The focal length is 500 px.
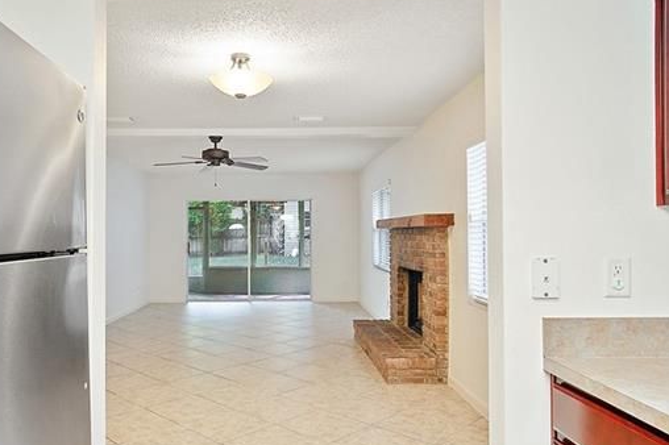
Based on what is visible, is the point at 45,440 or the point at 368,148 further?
the point at 368,148

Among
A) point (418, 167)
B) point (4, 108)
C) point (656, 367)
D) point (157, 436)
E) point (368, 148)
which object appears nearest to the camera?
point (4, 108)

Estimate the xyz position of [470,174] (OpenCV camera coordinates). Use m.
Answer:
(1.00, -0.35, 3.94)

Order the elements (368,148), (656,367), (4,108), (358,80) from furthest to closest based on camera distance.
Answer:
(368,148) > (358,80) > (656,367) > (4,108)

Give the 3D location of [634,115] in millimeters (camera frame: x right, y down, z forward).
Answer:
(921, -325, 1715)

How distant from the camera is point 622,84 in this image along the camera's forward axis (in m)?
1.72

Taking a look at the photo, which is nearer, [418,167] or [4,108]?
[4,108]

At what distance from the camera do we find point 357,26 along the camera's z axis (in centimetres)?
286

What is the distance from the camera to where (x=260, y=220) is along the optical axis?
9.91 metres

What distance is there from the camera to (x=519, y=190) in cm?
166

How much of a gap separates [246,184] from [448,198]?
18.6 ft

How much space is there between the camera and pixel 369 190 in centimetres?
853

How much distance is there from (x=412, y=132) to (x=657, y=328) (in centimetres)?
405

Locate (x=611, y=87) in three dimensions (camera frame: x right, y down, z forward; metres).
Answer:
(0.85, -0.41, 1.72)

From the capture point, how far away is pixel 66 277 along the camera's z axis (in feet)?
4.16

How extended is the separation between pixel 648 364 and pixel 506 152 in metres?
0.76

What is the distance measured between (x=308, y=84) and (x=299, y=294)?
6893 mm

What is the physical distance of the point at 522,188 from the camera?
1.67 m

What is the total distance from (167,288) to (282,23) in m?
7.55

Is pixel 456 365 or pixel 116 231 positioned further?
pixel 116 231

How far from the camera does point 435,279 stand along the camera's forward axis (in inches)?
179

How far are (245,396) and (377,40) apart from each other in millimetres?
2819

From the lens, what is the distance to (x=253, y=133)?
5444mm
